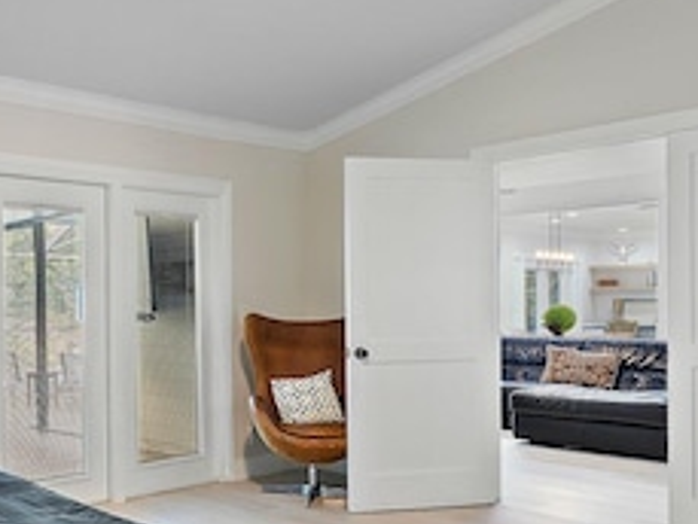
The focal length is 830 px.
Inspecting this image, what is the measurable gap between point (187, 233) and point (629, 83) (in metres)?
2.55

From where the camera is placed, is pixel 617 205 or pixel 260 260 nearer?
pixel 260 260

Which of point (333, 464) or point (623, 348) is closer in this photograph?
point (333, 464)

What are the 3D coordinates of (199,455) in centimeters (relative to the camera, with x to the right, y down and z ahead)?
(-99, 127, 533)

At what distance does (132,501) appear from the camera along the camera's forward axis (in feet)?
15.6

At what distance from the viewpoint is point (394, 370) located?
5035mm

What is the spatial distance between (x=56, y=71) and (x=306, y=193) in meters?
2.41

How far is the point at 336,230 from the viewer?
19.9 feet

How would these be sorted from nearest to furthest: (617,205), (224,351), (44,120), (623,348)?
(44,120), (224,351), (623,348), (617,205)

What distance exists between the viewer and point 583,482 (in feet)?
19.7

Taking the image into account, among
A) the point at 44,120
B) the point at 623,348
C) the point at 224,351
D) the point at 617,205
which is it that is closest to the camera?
the point at 44,120

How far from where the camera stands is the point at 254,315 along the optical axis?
5507 mm

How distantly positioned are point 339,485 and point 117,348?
1778mm

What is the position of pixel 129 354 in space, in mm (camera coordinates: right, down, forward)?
(-1325, 562, 4820)

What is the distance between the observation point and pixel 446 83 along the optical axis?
5.58 m

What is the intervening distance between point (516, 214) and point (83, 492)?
7.21 metres

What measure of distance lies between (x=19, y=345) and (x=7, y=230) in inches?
25.2

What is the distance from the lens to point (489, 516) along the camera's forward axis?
16.2 ft

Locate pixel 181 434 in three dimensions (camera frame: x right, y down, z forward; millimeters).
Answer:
(-1094, 1118, 5229)

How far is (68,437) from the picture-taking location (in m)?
4.48

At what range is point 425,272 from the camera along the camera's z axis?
518 centimetres

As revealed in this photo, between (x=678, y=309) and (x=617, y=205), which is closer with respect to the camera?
(x=678, y=309)

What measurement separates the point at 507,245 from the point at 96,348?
25.1 feet
